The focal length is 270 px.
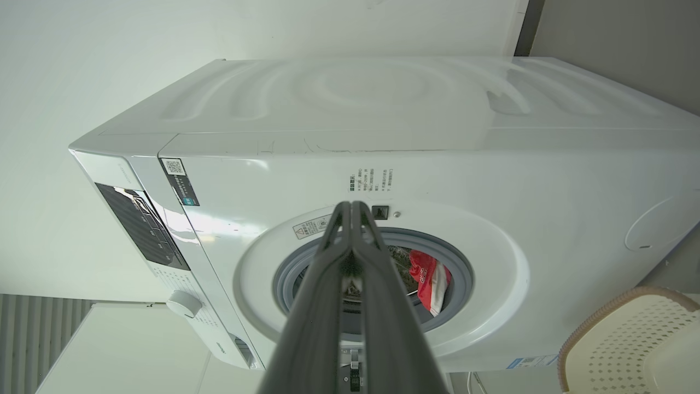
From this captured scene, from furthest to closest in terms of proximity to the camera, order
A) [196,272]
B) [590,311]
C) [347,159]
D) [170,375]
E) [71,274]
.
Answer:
[71,274] > [170,375] > [590,311] > [196,272] > [347,159]

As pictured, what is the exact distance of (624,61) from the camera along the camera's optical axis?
0.48m

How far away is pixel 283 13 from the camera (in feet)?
2.32

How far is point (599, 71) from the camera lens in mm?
540

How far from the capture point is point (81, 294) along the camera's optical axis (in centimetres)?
143.6

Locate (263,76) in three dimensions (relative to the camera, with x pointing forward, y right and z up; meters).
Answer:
(0.532, -0.168, 0.232)

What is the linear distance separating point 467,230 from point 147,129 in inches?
17.21

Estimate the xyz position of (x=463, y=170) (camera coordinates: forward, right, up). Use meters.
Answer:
(0.292, 0.125, 0.025)

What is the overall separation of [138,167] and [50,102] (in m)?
0.95

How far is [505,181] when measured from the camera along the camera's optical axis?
30.1cm

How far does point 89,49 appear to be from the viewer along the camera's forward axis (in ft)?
2.43

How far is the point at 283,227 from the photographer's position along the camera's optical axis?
369mm

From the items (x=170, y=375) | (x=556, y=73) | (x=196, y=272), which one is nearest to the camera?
(x=196, y=272)

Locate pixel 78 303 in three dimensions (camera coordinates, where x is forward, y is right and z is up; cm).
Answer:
(146.6, -154.3, -63.0)

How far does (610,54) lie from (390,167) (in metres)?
0.58

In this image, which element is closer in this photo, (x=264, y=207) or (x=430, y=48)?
(x=264, y=207)

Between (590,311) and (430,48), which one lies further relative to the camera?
(430,48)

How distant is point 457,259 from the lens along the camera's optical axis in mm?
410

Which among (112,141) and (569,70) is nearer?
(112,141)

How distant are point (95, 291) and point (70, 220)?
534 millimetres

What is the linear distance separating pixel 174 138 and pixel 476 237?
1.353ft

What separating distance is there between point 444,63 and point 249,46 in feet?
1.74

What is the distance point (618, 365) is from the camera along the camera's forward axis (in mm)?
439
